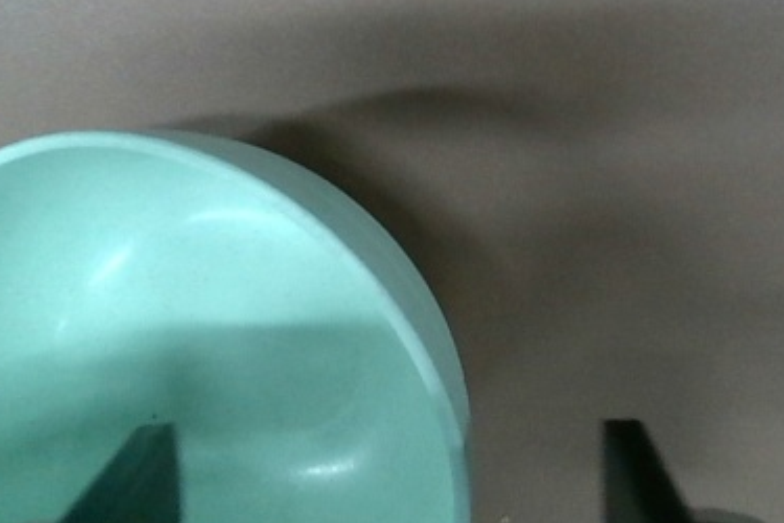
Input: State the up/down offset of the green bowl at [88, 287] from the gripper's pointing line in the gripper's frame. A rough figure will do.
Output: 20 millimetres up.
Input: Please report the left/right offset of the green bowl from the gripper. A rough figure will do.
Output: 79 millimetres to the left.
Input: What is the remaining forward travel for the fingers to reach the green bowl? A rough figure will do.
Output: 44 millimetres.
